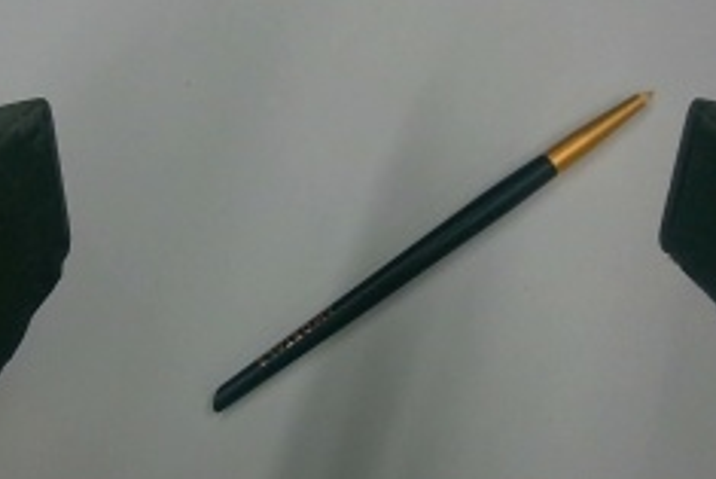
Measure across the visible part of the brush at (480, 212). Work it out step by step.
Real size ≈ 14.8 cm
Endpoints: (215, 400), (648, 94)
Size in the image = √((648 − 215)² + (400 − 94)²) = 530 px
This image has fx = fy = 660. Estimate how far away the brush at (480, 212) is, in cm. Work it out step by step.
Distance = focal length × real size / size in the image = 660 × 14.8 / 530 = 18.4 cm
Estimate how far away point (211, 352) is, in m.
0.173
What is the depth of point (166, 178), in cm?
19.0
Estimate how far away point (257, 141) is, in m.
0.194
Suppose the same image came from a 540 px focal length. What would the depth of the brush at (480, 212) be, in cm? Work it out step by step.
Distance = focal length × real size / size in the image = 540 × 14.8 / 530 = 15.1 cm
